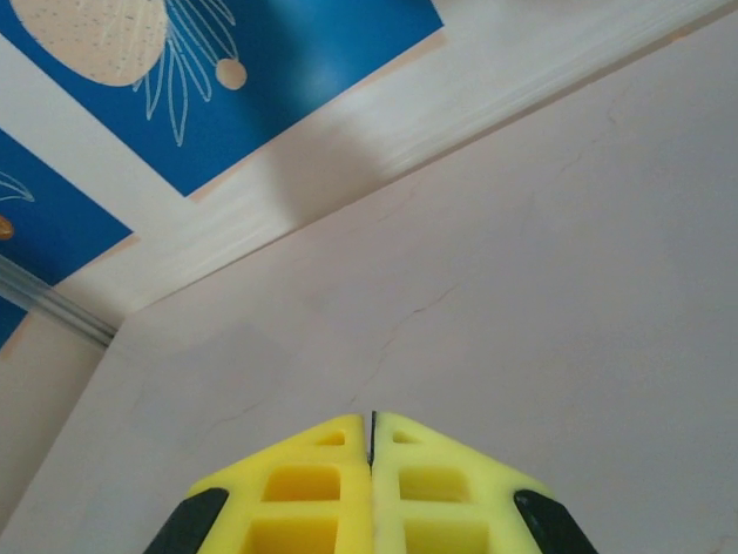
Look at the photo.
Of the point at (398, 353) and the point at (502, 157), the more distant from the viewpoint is the point at (502, 157).
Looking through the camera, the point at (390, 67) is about 51 cm away.
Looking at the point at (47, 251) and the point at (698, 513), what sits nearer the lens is the point at (698, 513).
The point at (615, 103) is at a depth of 44 cm.
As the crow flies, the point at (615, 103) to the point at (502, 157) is 11 cm.
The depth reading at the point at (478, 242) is 43 cm.
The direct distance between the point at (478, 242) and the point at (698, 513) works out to 26 cm.
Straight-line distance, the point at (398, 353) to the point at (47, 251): 68 cm.
